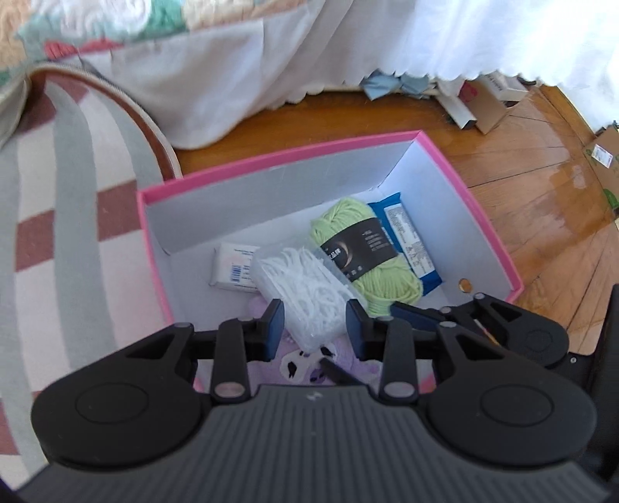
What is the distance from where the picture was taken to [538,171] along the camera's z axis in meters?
0.593

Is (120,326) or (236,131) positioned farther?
(236,131)

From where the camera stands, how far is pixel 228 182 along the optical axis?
212 millimetres

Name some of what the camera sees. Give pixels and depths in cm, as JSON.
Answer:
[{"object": "striped rug", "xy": [70, 217], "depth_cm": 24.4}, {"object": "white bed skirt", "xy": [232, 77], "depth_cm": 27.5}, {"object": "wooden floor", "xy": [542, 186], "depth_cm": 56.4}, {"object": "pink box", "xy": [271, 159], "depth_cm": 21.8}]

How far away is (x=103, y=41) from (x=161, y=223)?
0.654 feet

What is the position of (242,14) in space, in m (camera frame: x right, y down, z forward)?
(-0.066, -0.210, 0.204)

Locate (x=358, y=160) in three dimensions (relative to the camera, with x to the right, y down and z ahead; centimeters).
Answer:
(4.6, -8.0, 28.4)

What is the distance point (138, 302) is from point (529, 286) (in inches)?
22.11

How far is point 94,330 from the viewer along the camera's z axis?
208 millimetres

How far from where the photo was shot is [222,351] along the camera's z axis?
0.077 m

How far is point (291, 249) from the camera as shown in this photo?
0.790 ft

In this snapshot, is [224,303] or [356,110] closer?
[224,303]

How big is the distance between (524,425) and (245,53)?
1.086 ft

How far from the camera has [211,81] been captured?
27.3cm

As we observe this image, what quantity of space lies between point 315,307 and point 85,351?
0.744 feet

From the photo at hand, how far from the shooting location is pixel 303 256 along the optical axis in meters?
0.238

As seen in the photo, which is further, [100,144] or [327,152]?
[100,144]

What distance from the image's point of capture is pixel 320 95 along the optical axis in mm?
442
